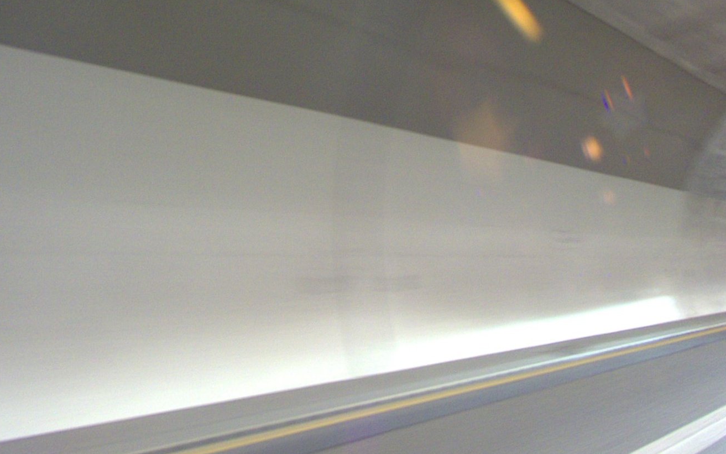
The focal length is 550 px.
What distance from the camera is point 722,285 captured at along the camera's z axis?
1438cm

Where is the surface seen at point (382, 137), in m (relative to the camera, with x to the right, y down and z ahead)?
(0.25, -1.08, 6.93)

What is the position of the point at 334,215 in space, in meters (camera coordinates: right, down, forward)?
(-0.34, -0.13, 6.56)

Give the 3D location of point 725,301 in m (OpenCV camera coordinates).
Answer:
(9.63, 1.89, 14.15)

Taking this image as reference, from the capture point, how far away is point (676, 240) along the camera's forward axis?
12.8 m

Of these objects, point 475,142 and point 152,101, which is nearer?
point 152,101

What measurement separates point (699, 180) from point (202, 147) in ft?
40.5

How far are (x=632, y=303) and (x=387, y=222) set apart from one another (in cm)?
660

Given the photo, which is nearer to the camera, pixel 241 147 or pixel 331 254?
pixel 241 147

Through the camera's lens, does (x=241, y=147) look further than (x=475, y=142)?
No

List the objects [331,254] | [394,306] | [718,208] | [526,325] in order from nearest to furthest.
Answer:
[331,254] → [394,306] → [526,325] → [718,208]

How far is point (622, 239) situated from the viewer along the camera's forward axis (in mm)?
11134

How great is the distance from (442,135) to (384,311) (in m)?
2.47

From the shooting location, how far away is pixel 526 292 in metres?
8.80

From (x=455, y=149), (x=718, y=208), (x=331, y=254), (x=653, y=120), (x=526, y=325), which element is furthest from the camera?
(x=718, y=208)

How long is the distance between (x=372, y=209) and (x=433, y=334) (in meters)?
1.81

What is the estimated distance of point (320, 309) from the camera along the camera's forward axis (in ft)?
20.6

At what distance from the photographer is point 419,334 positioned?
708 cm

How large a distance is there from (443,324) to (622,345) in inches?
136

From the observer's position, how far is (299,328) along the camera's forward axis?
601 centimetres

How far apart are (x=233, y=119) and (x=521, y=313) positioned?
5.34 m

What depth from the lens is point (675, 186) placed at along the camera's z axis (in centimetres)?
1238

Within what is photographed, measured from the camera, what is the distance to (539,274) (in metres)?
9.19
